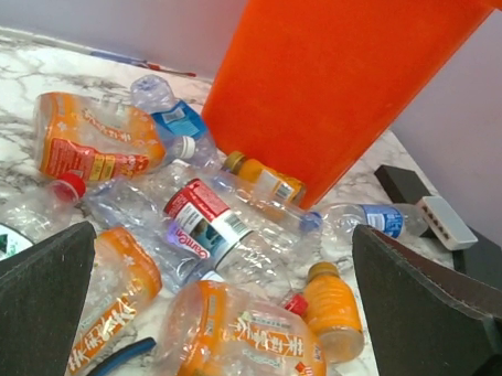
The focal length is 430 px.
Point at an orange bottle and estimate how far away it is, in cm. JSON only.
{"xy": [269, 182], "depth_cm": 59.0}
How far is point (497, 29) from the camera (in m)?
0.90
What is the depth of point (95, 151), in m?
0.47
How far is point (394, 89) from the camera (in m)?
0.52
